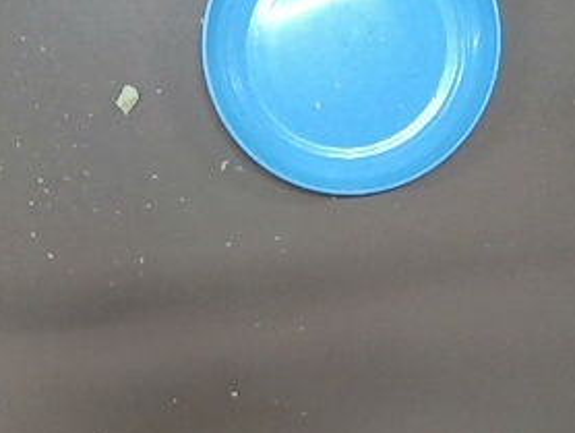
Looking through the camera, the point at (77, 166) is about 21.7 inches away.
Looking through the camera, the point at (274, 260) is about 22.6 inches away.
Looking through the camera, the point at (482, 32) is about 21.3 inches away.
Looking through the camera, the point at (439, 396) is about 23.6 inches away.
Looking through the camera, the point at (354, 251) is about 22.7 inches away.
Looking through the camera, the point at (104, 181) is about 21.8 inches away.
